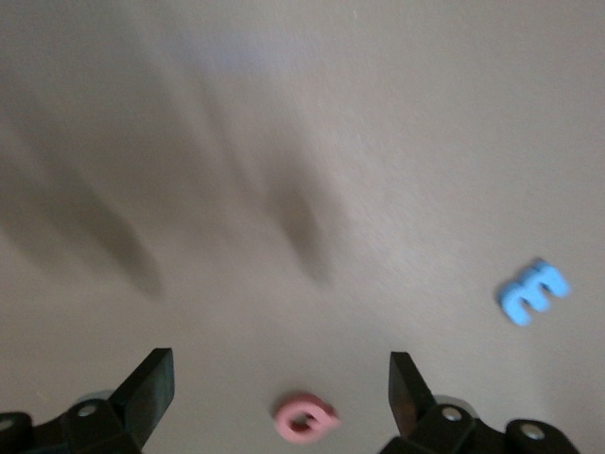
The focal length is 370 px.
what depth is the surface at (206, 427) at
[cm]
23.0cm
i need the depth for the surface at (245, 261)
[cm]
19.2cm
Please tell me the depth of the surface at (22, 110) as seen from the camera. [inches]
6.1in
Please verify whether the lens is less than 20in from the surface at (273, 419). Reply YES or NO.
YES
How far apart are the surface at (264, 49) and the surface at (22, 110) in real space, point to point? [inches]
4.2in
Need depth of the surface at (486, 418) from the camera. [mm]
257mm
